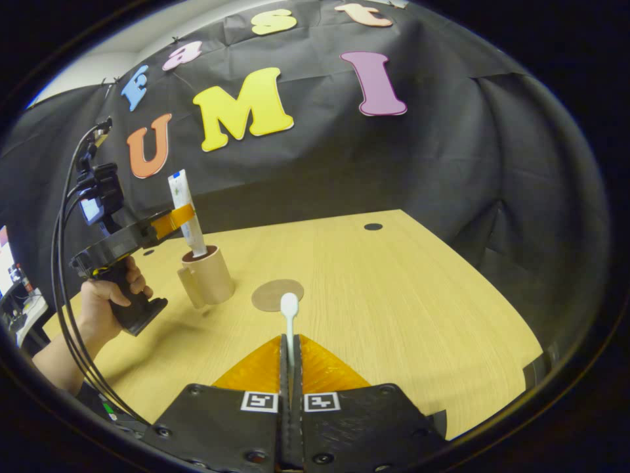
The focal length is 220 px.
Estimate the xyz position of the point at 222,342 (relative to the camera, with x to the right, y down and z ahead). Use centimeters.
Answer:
(-12.7, 16.8, 23.9)

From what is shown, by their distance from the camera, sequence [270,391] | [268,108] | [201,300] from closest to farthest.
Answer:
[270,391]
[201,300]
[268,108]

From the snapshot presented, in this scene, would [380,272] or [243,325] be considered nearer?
[243,325]

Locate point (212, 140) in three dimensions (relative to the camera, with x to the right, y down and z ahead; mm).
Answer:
(-375, -414, 649)

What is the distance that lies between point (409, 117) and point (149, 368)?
920 millimetres

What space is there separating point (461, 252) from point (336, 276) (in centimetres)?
59.6

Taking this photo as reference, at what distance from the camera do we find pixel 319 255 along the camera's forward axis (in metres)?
0.469

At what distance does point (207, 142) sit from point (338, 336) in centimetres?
81.5

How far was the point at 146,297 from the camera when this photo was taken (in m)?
0.202

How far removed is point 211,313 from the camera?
304mm

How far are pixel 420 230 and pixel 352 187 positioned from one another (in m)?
0.275

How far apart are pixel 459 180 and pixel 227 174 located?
0.811 metres

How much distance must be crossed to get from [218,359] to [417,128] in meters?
0.812

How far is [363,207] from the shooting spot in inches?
27.89

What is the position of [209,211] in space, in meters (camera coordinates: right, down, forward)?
(-0.404, -0.114, 0.733)

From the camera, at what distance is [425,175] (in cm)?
60.6

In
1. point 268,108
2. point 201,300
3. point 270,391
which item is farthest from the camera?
point 268,108

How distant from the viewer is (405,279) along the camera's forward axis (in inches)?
13.23

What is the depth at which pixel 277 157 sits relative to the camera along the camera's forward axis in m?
0.653

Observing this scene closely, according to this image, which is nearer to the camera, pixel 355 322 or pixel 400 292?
pixel 355 322

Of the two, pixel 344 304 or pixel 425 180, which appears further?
pixel 425 180

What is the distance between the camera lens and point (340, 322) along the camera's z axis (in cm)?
26.5

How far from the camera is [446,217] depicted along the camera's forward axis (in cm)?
63.4
